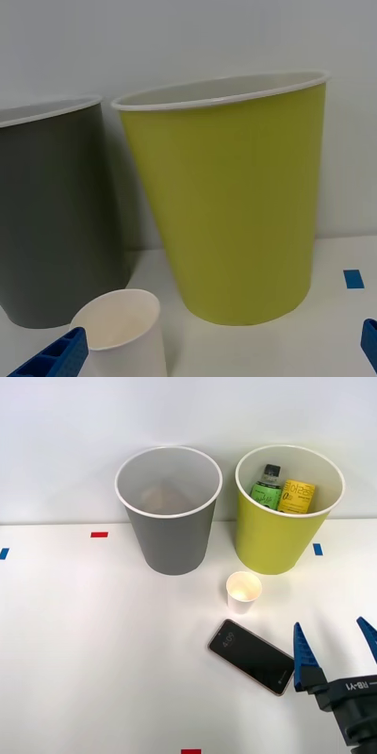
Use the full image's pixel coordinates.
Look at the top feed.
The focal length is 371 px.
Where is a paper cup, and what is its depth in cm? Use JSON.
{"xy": [128, 349], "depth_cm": 26.8}
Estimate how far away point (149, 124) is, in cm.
29.2
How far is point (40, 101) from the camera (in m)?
0.475
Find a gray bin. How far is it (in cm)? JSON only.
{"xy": [52, 218], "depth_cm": 36.9}
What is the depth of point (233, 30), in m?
0.415
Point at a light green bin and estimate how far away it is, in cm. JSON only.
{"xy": [236, 208], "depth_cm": 31.8}
